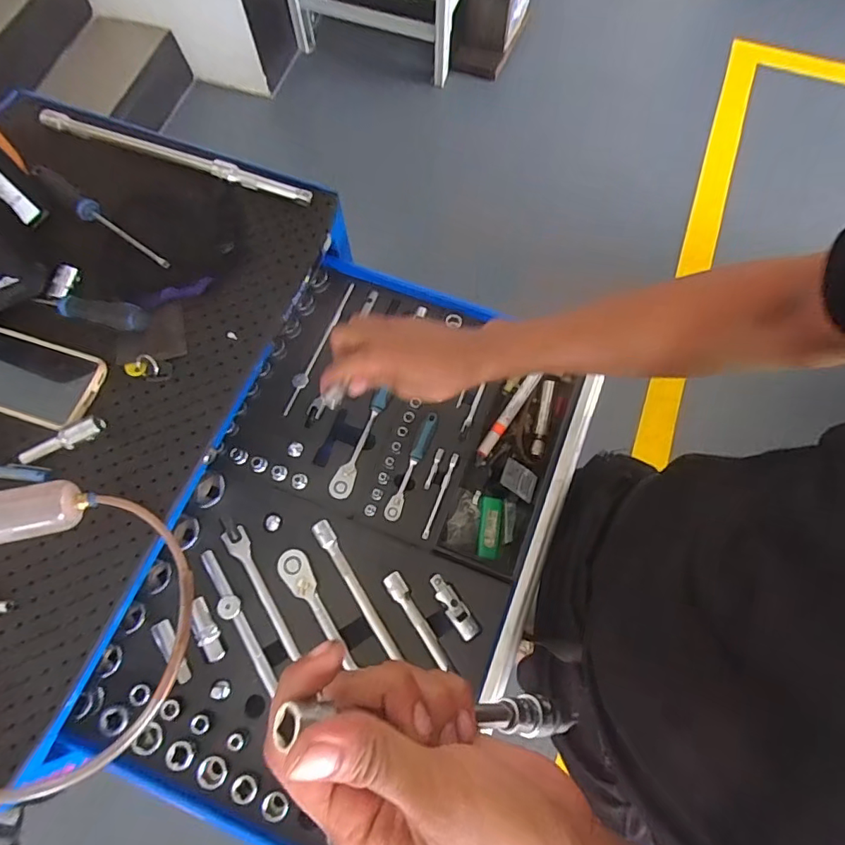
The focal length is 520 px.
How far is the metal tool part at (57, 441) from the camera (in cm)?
50.9
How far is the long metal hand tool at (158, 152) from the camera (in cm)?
62.2
